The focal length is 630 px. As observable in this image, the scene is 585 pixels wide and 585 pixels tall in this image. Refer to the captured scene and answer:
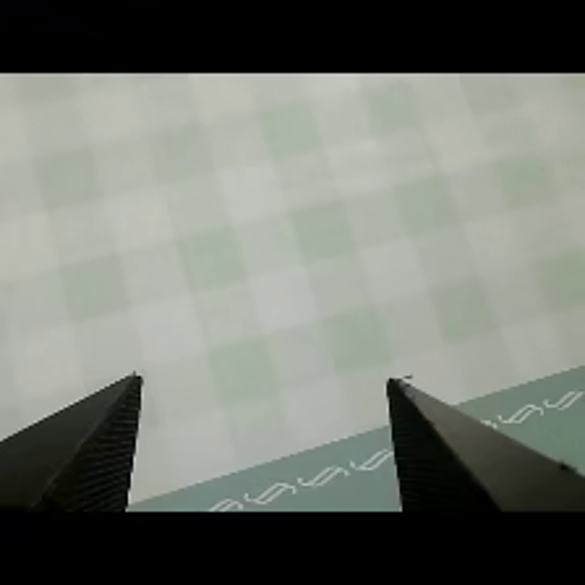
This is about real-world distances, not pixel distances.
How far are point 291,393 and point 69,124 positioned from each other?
234mm

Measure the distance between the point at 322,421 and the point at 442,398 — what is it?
0.082 meters

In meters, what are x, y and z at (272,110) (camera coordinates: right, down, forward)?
(0.000, -0.136, 0.443)

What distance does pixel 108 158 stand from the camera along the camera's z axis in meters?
0.421

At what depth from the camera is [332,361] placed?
40.9 cm

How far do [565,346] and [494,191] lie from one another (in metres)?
0.119

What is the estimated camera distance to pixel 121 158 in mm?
422

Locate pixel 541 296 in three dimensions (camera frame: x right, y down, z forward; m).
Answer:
(0.187, -0.004, 0.436)

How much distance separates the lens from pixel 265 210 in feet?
1.399

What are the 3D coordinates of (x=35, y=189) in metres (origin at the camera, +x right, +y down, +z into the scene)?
(-0.155, -0.074, 0.411)

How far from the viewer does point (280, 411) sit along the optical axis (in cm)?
39.8

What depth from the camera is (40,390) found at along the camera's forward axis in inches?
15.13

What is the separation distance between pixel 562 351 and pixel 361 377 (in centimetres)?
14.3

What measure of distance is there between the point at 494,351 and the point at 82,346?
0.271 meters

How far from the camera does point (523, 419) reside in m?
0.415

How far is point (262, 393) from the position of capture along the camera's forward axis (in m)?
0.399

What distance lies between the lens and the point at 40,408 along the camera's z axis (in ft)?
1.254

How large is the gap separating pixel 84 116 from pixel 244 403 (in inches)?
8.73
